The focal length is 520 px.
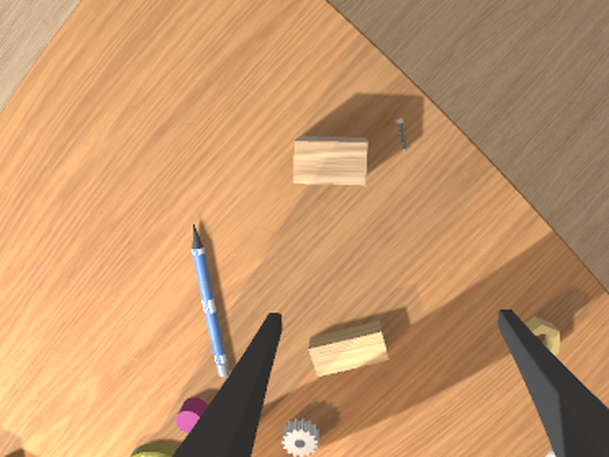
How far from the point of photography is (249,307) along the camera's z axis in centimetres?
47.4

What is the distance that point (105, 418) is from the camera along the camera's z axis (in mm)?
519

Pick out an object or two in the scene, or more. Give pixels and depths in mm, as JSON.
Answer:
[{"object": "marker", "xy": [210, 305], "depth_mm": 464}, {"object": "gear", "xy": [300, 438], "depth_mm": 482}, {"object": "block", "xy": [331, 161], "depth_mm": 386}, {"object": "bolt", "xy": [401, 133], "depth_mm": 423}, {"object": "cap", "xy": [190, 413], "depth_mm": 477}]

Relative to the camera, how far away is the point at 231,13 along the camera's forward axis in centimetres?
41.3

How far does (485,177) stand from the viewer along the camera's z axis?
1.413ft

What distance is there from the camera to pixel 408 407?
0.488 metres

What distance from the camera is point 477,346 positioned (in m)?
0.468

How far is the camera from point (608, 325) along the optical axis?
455 millimetres

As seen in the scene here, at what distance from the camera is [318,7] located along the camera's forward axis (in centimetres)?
40.7
